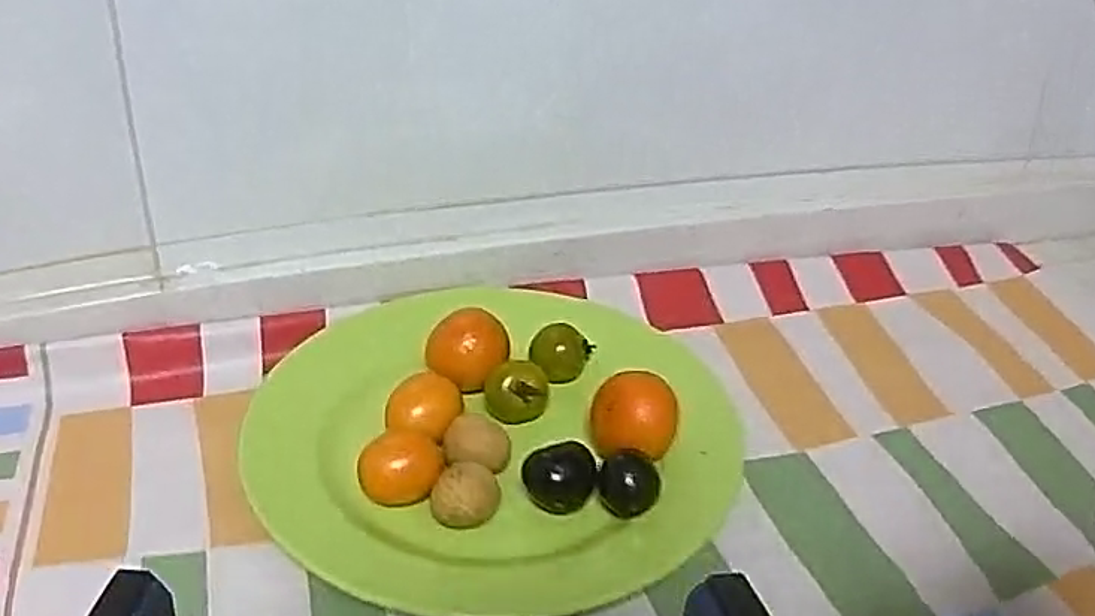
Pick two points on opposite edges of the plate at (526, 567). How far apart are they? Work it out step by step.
Actual size ≈ 21.6 cm
Opposite edges: (239, 456), (741, 456)
Apparent size = 741 - 239 = 502 px
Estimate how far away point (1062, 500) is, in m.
0.360
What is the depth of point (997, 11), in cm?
47.9
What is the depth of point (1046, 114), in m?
0.533
